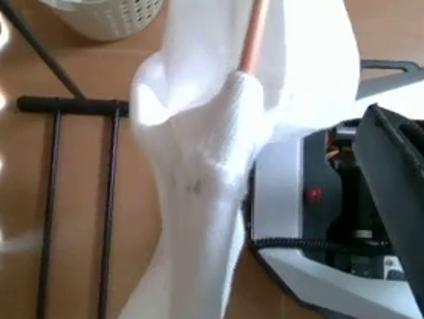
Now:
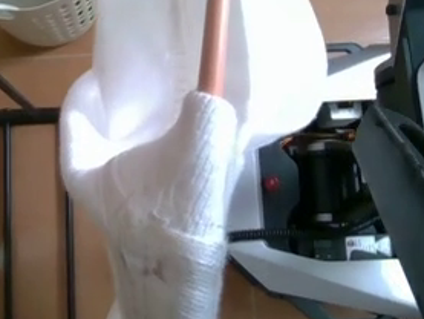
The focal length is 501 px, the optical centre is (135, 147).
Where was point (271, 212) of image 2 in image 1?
[311, 222]
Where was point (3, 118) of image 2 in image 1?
[55, 106]
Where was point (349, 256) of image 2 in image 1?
[386, 276]
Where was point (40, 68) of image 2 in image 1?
[94, 60]
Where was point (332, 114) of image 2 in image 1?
hidden
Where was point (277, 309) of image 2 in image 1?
out of view
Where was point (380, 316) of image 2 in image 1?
out of view
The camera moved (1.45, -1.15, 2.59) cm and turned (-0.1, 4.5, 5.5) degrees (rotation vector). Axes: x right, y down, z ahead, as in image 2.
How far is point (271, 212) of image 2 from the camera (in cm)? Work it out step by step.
Same point in image 1: (311, 222)
Lens distortion: small
With the camera's turn undone = (311, 222) rotated by (0.1, -4.5, -5.5) degrees = (274, 204)
Shift in y = 204 - 212 = -8 px, too small to triangulate
Depth by eye ≈ 104.3 cm
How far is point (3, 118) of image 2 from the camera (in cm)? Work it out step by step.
Same point in image 1: (55, 106)
Lens distortion: small
With the camera's turn undone = (55, 106) rotated by (0.1, -4.5, -5.5) degrees = (10, 114)
Shift in x = 10 - 3 = 7 px, too small to triangulate
Depth by eye ≈ 132.6 cm
